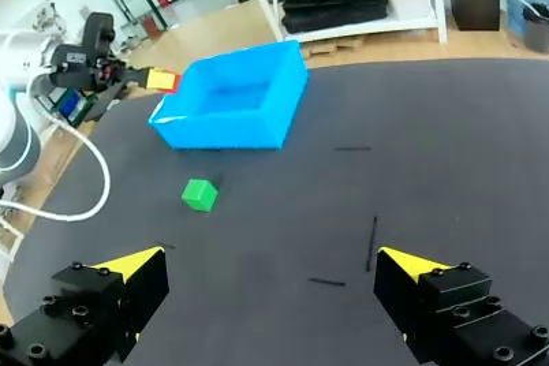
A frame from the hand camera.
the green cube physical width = 46 mm
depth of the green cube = 355 mm
